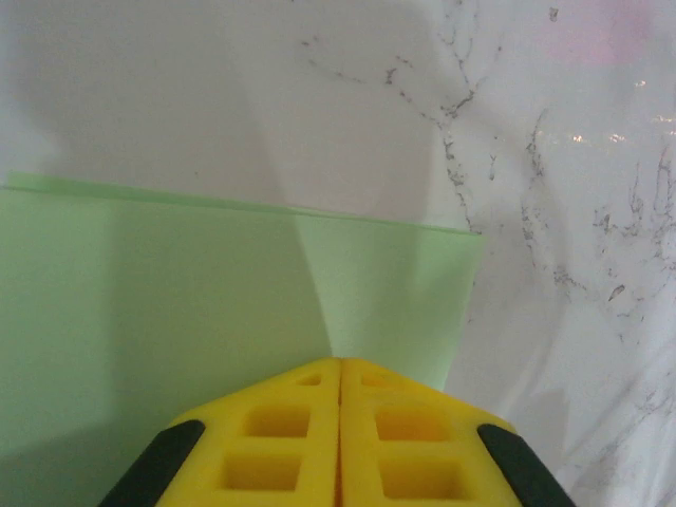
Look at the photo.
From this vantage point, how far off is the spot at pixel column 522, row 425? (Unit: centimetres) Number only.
15.8

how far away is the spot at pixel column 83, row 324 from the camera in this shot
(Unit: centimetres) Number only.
6.0

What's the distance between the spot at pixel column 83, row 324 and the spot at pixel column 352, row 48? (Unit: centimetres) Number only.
6.4

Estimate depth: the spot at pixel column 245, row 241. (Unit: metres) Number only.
0.072

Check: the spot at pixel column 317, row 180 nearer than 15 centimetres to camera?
yes

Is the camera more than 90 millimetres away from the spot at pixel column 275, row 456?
no

